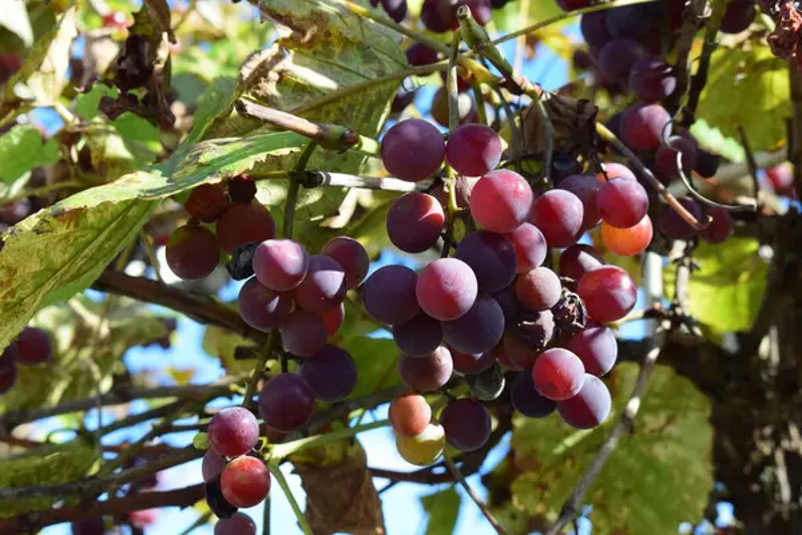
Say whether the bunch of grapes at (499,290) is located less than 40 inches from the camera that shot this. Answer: yep
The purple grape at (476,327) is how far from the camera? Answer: approx. 16.3 inches
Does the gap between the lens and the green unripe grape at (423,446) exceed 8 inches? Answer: yep
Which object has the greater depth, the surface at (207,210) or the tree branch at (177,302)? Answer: the tree branch at (177,302)
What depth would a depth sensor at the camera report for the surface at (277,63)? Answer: approx. 18.9 inches
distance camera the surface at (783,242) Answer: approx. 25.3 inches
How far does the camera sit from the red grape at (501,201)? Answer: approx. 16.4 inches
